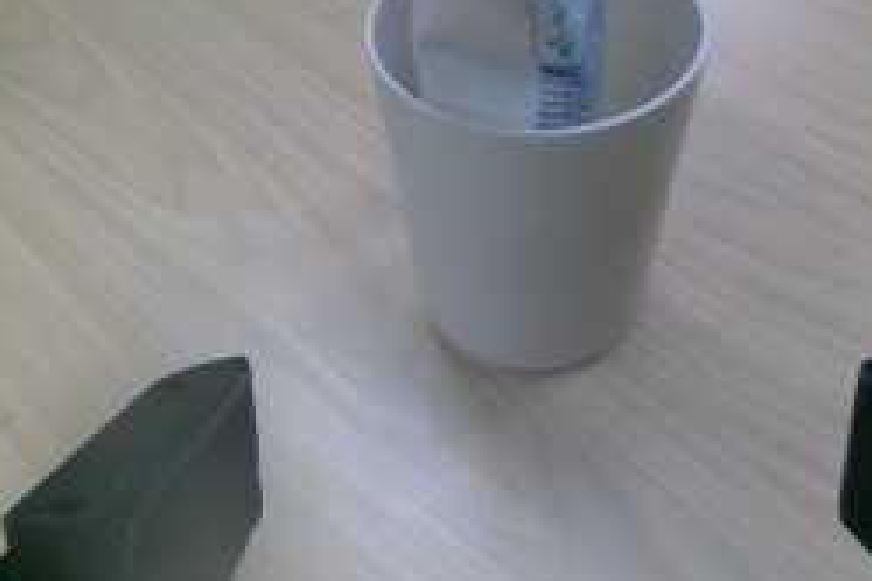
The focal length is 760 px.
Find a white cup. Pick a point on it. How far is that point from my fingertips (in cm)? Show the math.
Where the fingertips would meet: pixel (542, 393), depth ≈ 11.2 cm
White cup: pixel (530, 201), depth ≈ 16.2 cm
Forward = object depth − fingertip depth = 16.2 − 11.2 = 5.0 cm
Right of the fingertips ≈ 0.1 cm
Down from the fingertips ≈ -3.8 cm
Distance = √(forward² + right² + down²) = √(5.0² + 0.1² + (-3.8)²) = 6.3 cm
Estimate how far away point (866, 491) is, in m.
0.094
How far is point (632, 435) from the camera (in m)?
0.217
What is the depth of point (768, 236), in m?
0.258
